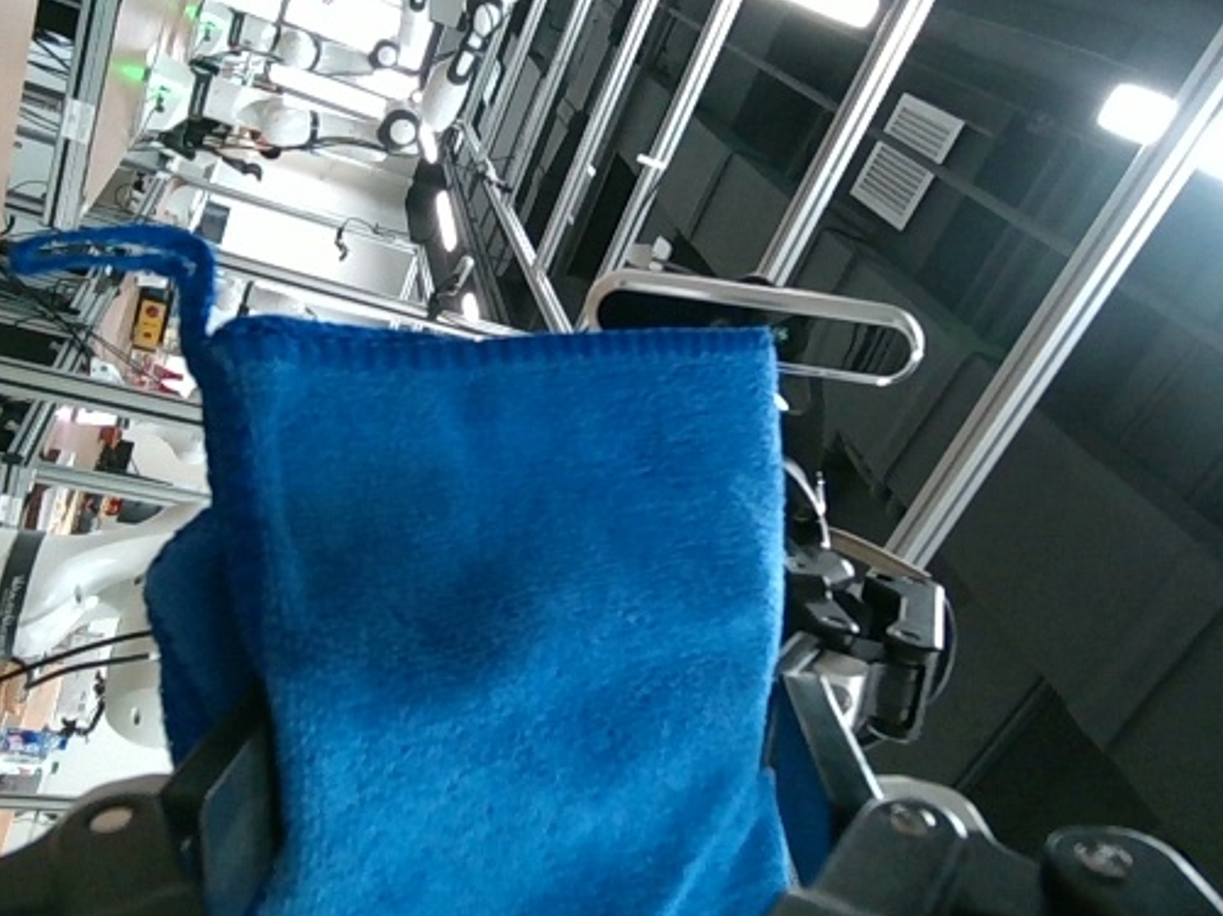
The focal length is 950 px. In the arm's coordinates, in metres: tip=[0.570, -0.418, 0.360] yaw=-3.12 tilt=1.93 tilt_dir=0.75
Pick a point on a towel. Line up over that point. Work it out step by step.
Towel: pixel (494, 619)
Spot straight below the gripper: (185, 706)
Error right in the picture ≈ 0.022 m
Error up in the picture ≈ -0.012 m, ignoring height (the point only appears above the landing spot because of the viewpoint)
Picture right, in the arm's axes = (cos(yaw), sin(yaw)) = (cos(-3.12), sin(-3.12)) = (-1.000, -0.022)
Picture up, in the arm's axes = (-sin(yaw), cos(yaw)) = (0.022, -1.000)
Move = error right × picture right + error up × picture up = 0.022 × (-1.000, -0.022) + (-0.012) × (0.022, -1.000) = (-0.022, 0.012) m
Goal = tip + move = (0.570, -0.418) + (-0.022, 0.012) = (0.548, -0.406) m
Distance to move = √((-0.022)² + 0.012²) = 0.025 m
Lined up before the move (within 0.02 m)? 0.025 ≥ 0.02, so no
